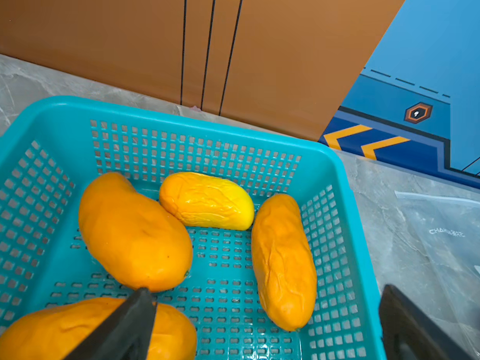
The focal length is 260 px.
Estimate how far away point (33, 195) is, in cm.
25.4
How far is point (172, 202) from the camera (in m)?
0.302
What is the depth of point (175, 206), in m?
0.301
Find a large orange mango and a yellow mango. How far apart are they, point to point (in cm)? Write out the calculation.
Large orange mango: pixel (135, 238), depth ≈ 24.7 cm
Yellow mango: pixel (202, 199), depth ≈ 30.5 cm
Offset across the image ≈ 5.5 cm
Depth offset = 30.5 − 24.7 = 5.8 cm
Total distance = √(offset across the image² + depth offset²) = √(5.5² + 5.8²) = 8.0 cm
